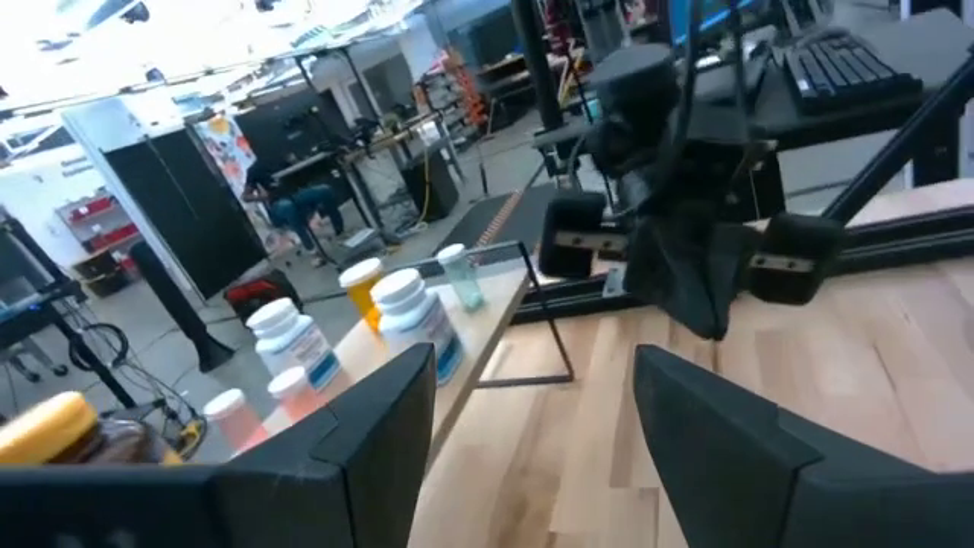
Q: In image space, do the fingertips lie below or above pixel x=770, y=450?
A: above
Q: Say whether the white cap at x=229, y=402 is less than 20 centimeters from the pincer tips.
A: no
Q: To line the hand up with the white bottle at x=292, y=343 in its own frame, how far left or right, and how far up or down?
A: left: 18.0 centimeters, down: 13.9 centimeters
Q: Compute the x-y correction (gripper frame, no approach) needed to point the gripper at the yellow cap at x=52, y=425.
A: left: 21.1 centimeters, down: 8.4 centimeters
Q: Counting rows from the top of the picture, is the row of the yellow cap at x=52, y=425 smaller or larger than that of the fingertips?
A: larger
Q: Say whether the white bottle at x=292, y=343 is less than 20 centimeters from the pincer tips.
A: no
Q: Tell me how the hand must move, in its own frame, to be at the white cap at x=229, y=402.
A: left: 19.9 centimeters, down: 14.8 centimeters, forward: 20.3 centimeters
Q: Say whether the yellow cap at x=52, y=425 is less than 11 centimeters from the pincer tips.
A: no
